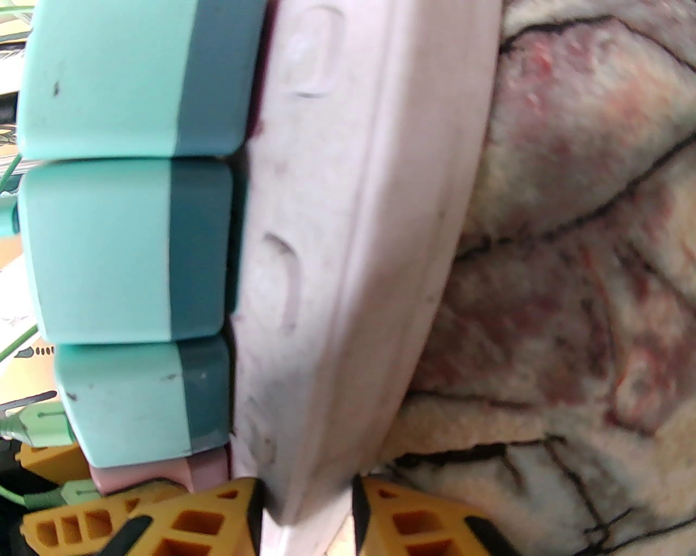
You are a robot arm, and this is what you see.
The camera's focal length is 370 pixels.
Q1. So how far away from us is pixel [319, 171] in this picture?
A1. 5.7 cm

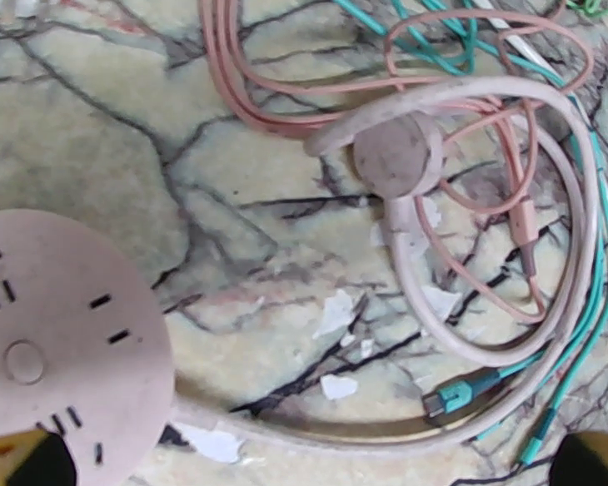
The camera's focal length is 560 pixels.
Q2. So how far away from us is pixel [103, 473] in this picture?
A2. 16.1 cm

